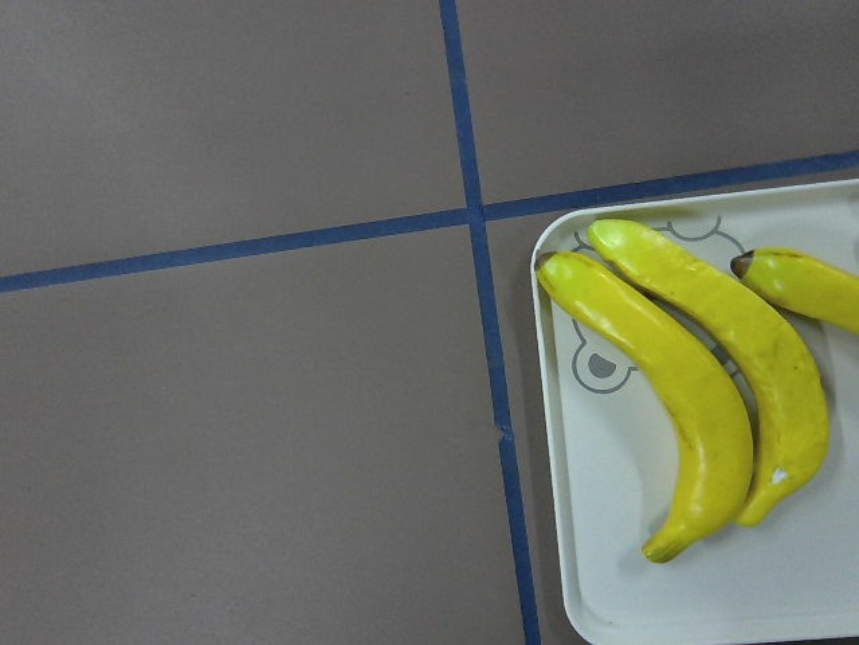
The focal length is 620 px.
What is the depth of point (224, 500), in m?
0.404
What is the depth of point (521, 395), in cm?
38.7
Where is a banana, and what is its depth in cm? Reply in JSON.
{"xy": [695, 390], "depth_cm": 34.2}
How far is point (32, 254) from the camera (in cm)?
40.7
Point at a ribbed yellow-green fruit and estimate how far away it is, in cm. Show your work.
Position in the image: (792, 278)
Edges: (790, 309), (810, 256)
Apparent span = √((810 - 790)² + (309 - 256)²) = 57 px
Real span ≈ 3.0 cm
Depth = focal length × real span / apparent span = 620 × 3.0 / 57 = 32.6 cm
